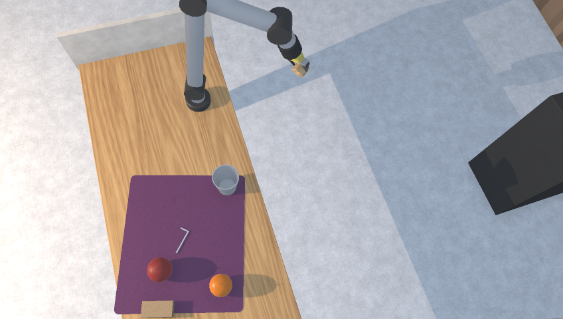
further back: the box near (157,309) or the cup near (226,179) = the cup
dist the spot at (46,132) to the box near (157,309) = 1.45 metres
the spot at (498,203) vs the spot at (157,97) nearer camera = the spot at (157,97)
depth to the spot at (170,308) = 1.29 metres
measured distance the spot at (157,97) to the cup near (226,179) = 0.43 metres
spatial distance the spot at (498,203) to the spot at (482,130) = 0.47 metres
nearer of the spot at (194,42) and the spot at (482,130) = the spot at (194,42)
